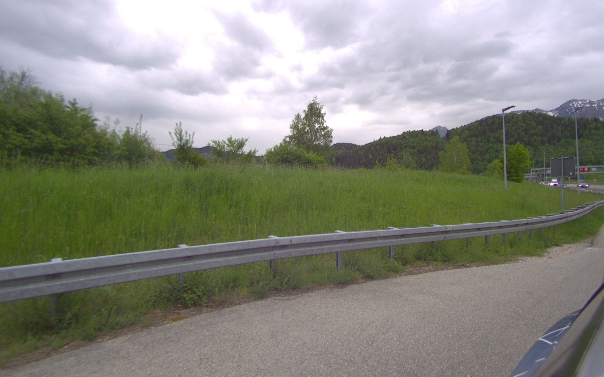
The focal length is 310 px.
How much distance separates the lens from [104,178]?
7.29m

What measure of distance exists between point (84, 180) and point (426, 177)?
23123 millimetres

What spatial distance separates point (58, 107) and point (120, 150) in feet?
7.67

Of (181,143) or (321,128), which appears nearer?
(181,143)

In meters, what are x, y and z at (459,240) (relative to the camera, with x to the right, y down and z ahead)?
(3.82, 1.26, 7.40)

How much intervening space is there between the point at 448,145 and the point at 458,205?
5140 centimetres

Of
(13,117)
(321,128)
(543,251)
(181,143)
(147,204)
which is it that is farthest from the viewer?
(321,128)

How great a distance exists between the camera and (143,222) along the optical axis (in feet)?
20.0

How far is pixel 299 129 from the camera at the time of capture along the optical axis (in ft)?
139

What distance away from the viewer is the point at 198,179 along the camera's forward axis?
842 cm

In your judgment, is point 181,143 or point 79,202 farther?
point 181,143

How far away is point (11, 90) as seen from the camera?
1119 centimetres

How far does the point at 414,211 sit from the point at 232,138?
10823 mm

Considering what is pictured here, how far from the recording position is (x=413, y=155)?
129 ft

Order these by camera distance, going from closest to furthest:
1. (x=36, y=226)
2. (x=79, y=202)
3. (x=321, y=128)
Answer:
(x=36, y=226) → (x=79, y=202) → (x=321, y=128)

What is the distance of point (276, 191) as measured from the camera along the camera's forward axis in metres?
8.34

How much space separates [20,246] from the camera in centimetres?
492

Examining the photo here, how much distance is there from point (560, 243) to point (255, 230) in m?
8.65

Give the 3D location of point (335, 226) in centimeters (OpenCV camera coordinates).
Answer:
(92, 99, 766)

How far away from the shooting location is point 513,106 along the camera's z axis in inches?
865

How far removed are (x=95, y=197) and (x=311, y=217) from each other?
490 centimetres

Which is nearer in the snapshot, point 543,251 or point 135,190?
point 135,190

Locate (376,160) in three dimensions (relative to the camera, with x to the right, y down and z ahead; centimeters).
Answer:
(996, -297, 3962)
